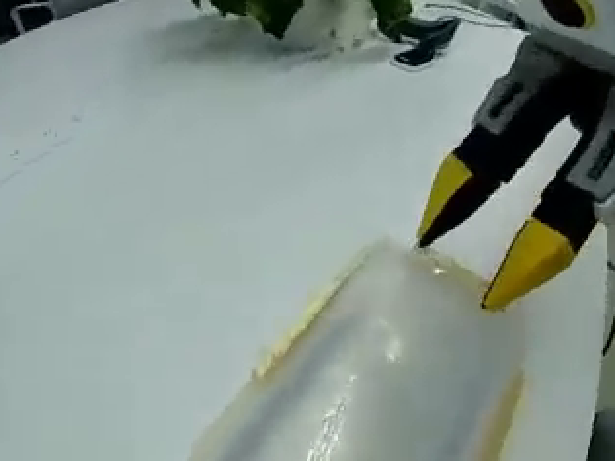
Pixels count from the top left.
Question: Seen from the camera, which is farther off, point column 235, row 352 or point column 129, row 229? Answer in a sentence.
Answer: Point column 129, row 229 is further.

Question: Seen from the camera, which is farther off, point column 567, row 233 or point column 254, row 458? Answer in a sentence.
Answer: Point column 254, row 458 is further.

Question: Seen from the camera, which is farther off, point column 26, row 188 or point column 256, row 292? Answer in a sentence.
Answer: Point column 26, row 188 is further.

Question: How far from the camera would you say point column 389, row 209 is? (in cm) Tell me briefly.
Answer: Roughly 36.4 cm from the viewpoint.

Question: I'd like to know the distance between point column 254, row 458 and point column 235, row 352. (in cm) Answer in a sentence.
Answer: I get 6.9 cm.

